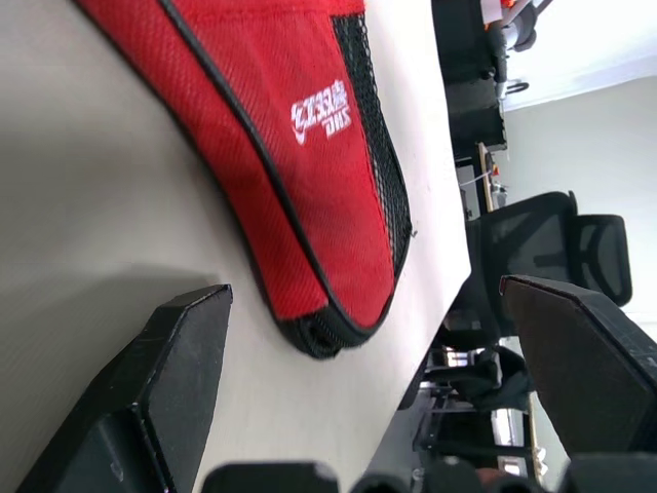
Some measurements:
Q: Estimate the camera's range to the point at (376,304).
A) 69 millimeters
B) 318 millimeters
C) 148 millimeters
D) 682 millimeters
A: C) 148 millimeters
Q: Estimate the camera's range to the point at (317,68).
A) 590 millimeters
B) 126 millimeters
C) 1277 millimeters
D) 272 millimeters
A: B) 126 millimeters
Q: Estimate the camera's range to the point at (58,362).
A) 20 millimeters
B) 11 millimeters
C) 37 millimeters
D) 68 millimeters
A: D) 68 millimeters
